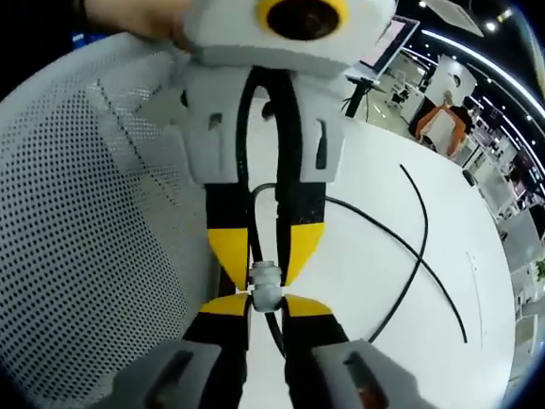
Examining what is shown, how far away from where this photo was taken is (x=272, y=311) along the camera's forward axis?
0.11 m

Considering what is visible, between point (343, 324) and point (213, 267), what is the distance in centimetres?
17.1

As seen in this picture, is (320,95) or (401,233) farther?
(401,233)

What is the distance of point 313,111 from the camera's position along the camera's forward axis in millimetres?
92

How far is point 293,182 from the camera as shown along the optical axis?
0.10 metres

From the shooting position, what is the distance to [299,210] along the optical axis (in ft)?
0.34

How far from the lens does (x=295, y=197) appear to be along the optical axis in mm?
102

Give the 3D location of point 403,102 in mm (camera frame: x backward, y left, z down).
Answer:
(-3576, -3140, -2482)

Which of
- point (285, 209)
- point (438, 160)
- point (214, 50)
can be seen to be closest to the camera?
point (214, 50)

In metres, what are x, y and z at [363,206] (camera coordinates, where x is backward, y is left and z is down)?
(-0.318, -0.156, 0.003)

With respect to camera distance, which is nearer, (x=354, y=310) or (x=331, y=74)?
(x=331, y=74)

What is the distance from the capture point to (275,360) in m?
0.16

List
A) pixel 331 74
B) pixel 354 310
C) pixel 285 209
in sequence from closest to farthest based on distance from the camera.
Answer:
pixel 331 74
pixel 285 209
pixel 354 310

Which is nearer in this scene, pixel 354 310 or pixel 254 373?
pixel 254 373

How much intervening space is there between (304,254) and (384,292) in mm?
205

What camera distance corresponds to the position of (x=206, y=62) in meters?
0.07

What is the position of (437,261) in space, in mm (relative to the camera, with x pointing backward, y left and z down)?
(-283, -330, 111)

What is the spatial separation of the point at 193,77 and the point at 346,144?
0.42 metres

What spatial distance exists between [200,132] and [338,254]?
232 millimetres

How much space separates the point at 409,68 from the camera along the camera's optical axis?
342.1cm

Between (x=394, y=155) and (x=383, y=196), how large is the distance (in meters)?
0.21

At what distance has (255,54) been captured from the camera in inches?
2.59

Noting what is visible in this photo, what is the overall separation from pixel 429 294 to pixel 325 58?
37.0 cm
